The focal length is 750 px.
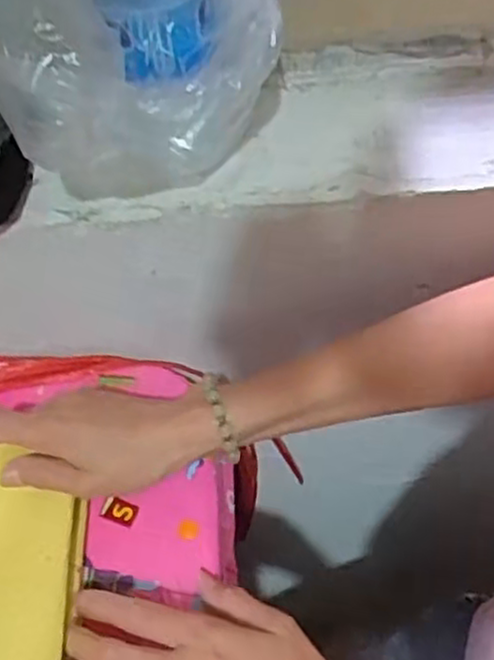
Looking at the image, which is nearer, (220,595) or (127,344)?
(220,595)

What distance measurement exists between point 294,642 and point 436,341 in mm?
182

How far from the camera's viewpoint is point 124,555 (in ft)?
1.486

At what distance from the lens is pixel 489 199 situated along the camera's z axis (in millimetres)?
446

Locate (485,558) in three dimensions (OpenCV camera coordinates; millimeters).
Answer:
(313, 304, 971)

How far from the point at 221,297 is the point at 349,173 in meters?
0.118

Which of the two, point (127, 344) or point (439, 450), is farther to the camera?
point (439, 450)

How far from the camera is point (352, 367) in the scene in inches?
16.72

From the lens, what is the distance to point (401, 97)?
485mm

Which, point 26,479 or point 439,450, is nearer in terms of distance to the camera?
point 26,479

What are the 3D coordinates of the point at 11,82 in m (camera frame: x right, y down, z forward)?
(-0.102, -0.106, 0.331)

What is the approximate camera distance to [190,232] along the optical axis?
1.490ft

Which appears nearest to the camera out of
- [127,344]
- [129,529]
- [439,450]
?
[129,529]

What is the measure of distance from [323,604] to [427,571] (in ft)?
0.504

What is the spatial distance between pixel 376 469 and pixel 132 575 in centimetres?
37.1

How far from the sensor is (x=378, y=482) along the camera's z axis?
77.1 centimetres

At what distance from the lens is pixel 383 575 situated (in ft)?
3.299

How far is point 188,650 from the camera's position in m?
0.383

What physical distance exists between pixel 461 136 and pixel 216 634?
32.2 centimetres

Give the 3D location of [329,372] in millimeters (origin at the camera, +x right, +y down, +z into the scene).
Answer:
(46, 26, 424)

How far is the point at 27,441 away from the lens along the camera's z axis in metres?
0.433

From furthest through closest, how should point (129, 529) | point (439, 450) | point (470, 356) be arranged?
point (439, 450) > point (129, 529) > point (470, 356)
